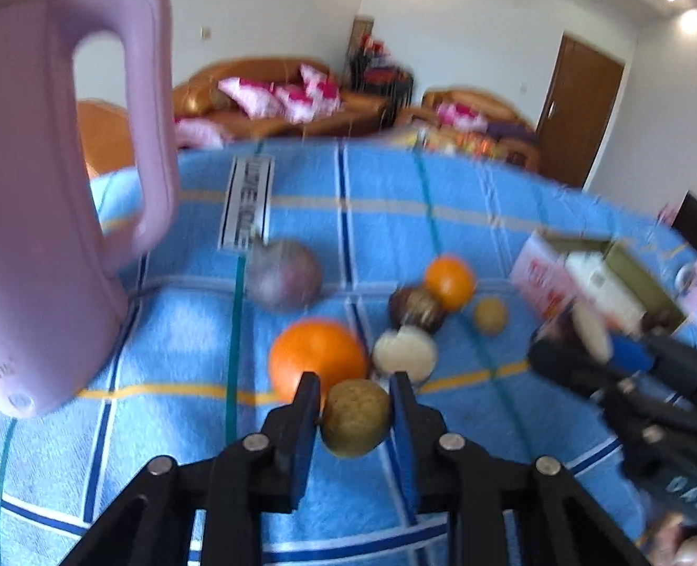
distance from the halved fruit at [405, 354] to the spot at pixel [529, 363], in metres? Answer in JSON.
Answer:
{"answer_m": 0.06}
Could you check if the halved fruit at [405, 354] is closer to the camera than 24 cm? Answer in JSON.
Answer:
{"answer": true}
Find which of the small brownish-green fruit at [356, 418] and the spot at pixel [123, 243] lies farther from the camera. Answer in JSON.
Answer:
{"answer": "spot at pixel [123, 243]"}
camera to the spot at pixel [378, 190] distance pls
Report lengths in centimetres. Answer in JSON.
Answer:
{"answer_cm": 27}
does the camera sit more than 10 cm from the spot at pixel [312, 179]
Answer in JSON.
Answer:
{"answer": true}
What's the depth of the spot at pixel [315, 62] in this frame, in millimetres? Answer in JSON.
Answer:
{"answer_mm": 2684}
